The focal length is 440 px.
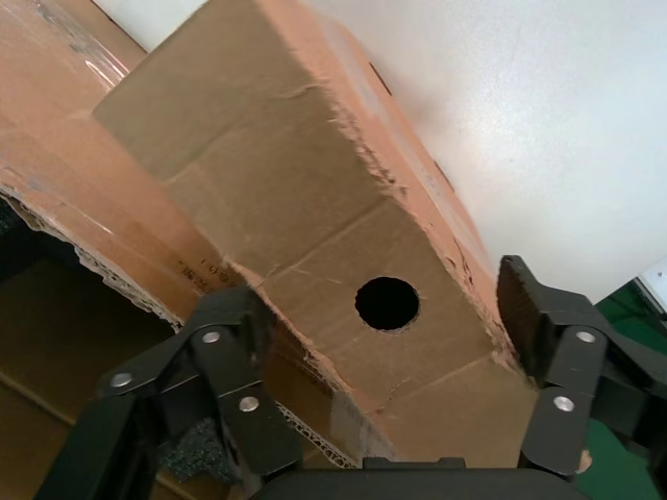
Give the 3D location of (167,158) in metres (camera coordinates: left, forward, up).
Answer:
(0.040, 0.109, 0.022)

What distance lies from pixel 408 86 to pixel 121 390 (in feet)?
0.629

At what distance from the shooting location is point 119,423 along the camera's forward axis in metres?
0.090

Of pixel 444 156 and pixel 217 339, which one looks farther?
pixel 444 156

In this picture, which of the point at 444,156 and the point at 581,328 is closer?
the point at 581,328

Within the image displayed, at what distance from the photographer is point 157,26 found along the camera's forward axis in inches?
9.10

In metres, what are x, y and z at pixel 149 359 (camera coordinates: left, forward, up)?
(0.044, 0.108, -0.026)

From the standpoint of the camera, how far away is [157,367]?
4.16 inches

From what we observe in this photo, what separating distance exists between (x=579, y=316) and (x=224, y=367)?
92mm

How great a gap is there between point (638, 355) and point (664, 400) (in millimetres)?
11

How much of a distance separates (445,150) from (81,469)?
0.218 m

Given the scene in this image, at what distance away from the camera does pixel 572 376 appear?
9.5cm

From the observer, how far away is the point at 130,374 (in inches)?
4.07

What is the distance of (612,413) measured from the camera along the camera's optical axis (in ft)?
0.355

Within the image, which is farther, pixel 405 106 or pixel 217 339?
pixel 405 106

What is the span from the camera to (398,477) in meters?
0.073

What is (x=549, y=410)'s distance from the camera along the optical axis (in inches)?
3.41

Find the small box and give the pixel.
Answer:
(305,189)
